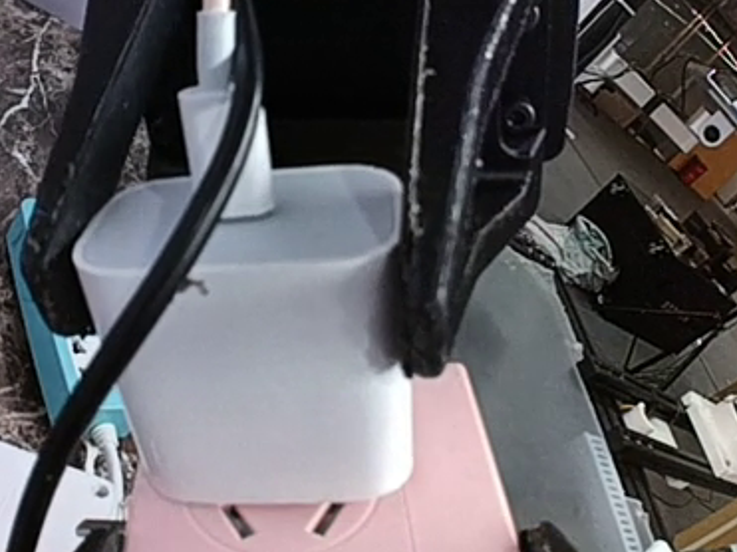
[request] Is pixel (318, 56) in excess of 7 cm from the lens?
A: No B: Yes
[reply] B
[request] Distance of pixel (28, 124) from the lens?
A: 69.7 cm B: 47.8 cm
[reply] B
[request] Is it the case that pixel (469, 138) is closer to the camera than pixel (515, 475)?
A: No B: Yes
[reply] B
[request] Checking: how far is pixel (50, 16) from pixel (28, 124)?
A: 18.2 cm B: 38.5 cm
[reply] A
[request] Camera distance of pixel (50, 16)?
A: 58.8 cm B: 33.4 cm
[reply] A
[request] I want to know how far pixel (626, 302) is from the camera.
A: 168.4 cm B: 82.1 cm C: 40.0 cm D: 345.4 cm
[reply] D
[request] Range to pixel (302, 543)?
A: 9.2 cm B: 14.9 cm C: 24.1 cm
[reply] A
